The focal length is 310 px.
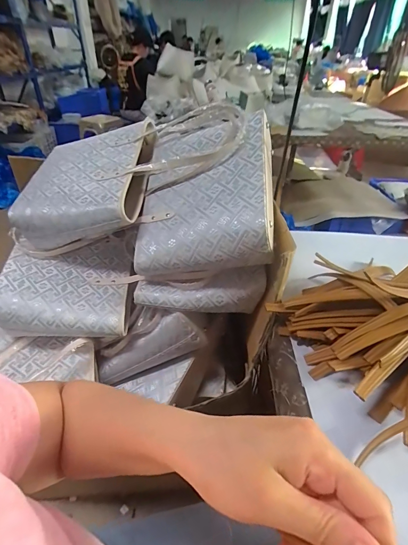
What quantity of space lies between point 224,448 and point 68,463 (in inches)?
8.04

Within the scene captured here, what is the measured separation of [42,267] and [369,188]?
6.841 feet

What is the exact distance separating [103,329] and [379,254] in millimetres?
728

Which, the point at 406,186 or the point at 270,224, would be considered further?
the point at 406,186

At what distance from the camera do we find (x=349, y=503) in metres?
0.158

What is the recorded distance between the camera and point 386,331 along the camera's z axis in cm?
45.7

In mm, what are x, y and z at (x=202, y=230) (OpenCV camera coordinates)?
(-2, -77, 558)

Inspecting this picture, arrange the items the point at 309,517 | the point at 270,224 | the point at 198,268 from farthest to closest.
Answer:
the point at 198,268 > the point at 270,224 > the point at 309,517

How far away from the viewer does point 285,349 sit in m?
0.518

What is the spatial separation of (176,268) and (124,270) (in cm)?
17.1

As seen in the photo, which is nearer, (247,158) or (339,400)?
(339,400)

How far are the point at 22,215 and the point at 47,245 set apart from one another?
0.078 metres

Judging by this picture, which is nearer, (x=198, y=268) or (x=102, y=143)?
(x=198, y=268)

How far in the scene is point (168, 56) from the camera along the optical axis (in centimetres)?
200.5

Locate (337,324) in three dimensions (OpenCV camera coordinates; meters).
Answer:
(0.222, 0.087, 0.509)

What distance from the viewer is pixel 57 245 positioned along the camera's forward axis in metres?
0.678

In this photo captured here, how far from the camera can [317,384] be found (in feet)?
1.517

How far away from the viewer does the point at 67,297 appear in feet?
2.062

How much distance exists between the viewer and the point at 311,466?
16.2 cm

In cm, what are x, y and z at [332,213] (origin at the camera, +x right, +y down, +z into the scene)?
(84.9, -39.0, 202.4)

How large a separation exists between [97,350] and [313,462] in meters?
0.625

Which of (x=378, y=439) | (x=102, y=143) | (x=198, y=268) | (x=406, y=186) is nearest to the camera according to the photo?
(x=378, y=439)

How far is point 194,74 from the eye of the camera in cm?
205.3
